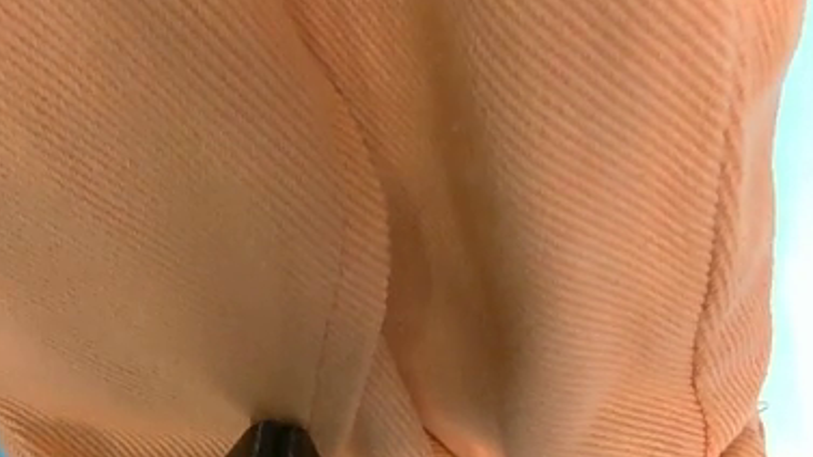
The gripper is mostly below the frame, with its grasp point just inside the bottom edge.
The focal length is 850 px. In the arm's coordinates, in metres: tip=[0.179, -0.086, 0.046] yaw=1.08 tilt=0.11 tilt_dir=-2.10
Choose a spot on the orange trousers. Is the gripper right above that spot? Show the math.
Orange trousers: at (356, 128)
Where the gripper would land: (275, 438)
Gap right in the image ≈ 0.010 m
Gap up in the image ≈ 0.058 m
Image right, in the arm's axes = (cos(yaw), sin(yaw)) = (cos(1.08), sin(1.08)) = (0.471, 0.882)
Image up, in the arm's axes = (-sin(yaw), cos(yaw)) = (-0.882, 0.471)
Move = gap right × image right + gap up × image up = 0.010 × (0.471, 0.882) + 0.058 × (-0.882, 0.471) = (-0.046, 0.036) m
Target = tip + move = (0.179, -0.086) + (-0.046, 0.036) = (0.133, -0.050) m
Length of the move = √((-0.046)² + 0.036²) = 0.058 m
Lined up (within 0.02 m)? 0.058 ≥ 0.02, so no
